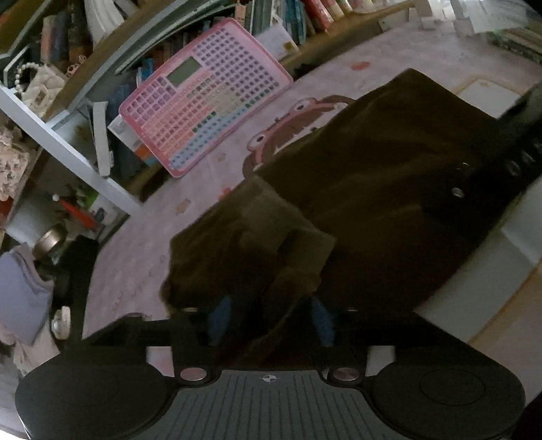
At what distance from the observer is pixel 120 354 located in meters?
0.06

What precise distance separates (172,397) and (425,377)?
0.06 m

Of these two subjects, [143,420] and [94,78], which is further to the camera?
[94,78]

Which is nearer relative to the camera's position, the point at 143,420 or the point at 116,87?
the point at 143,420

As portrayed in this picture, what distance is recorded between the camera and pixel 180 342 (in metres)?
0.07

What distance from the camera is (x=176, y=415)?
0.136ft

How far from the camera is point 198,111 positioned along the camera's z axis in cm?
50.5

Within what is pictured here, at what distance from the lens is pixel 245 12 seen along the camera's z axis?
462mm

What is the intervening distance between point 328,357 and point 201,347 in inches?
1.51

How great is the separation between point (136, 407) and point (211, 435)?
0.02 metres

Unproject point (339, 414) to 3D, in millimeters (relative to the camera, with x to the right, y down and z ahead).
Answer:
(15, 41, 43)

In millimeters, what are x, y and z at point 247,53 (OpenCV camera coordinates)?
(-49, -355, 474)

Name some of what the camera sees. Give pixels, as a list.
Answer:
- garment [374,189]

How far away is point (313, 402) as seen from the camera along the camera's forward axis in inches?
1.88

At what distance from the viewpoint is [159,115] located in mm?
494

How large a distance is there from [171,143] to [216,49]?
0.741 feet

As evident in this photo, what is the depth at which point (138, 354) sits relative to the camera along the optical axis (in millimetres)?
63

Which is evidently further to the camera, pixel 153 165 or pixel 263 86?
pixel 153 165
